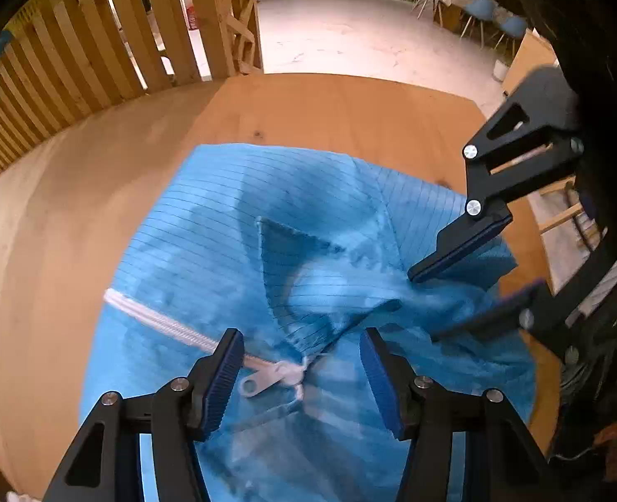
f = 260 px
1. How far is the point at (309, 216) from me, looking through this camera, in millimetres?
152
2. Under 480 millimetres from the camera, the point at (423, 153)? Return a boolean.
true
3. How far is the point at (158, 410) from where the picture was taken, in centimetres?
6.1
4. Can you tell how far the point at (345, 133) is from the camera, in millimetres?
246
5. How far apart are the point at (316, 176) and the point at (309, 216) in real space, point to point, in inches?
1.1
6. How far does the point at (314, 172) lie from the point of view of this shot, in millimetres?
157
